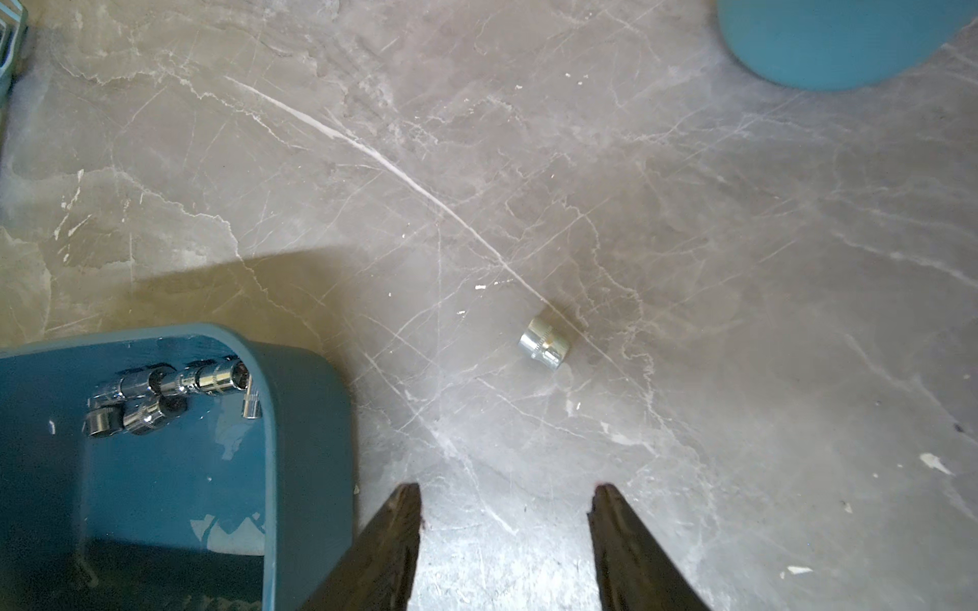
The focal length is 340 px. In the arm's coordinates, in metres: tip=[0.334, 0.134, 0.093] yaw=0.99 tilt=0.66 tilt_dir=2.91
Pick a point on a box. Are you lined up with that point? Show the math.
Box: pixel (311, 423)
Where the gripper would land if lowered straight down: (539, 438)
Offset right in the image ≈ -0.105 m
Offset up in the image ≈ 0.009 m
Image right, in the arm's axes = (cos(yaw), sin(yaw)) = (cos(0.99), sin(0.99)) = (0.549, 0.836)
Image up, in the arm's axes = (-sin(yaw), cos(yaw)) = (-0.836, 0.549)
Move = offset right × image right + offset up × image up = -0.105 × (0.549, 0.836) + 0.009 × (-0.836, 0.549) = (-0.065, -0.083) m
New position = tip + move = (0.334, 0.134) + (-0.065, -0.083) = (0.269, 0.051) m
Distance to move = √((-0.065)² + (-0.083)²) = 0.105 m
Lined up (within 0.02 m)? 0.105 ≥ 0.02, so no
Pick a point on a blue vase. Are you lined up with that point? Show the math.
Blue vase: pixel (836, 43)
Where the gripper would land if lowered straight down: (539, 438)
Offset right in the image ≈ 0.129 m
Offset up in the image ≈ 0.160 m
Image right, in the arm's axes = (cos(yaw), sin(yaw)) = (cos(0.99), sin(0.99)) = (0.549, 0.836)
Image up, in the arm's axes = (-sin(yaw), cos(yaw)) = (-0.836, 0.549)
Move = offset right × image right + offset up × image up = 0.129 × (0.549, 0.836) + 0.160 × (-0.836, 0.549) = (-0.063, 0.196) m
New position = tip + move = (0.334, 0.134) + (-0.063, 0.196) = (0.271, 0.330) m
Distance to move = √((-0.063)² + 0.196²) = 0.206 m
Lined up (within 0.02 m)? 0.206 ≥ 0.02, so no
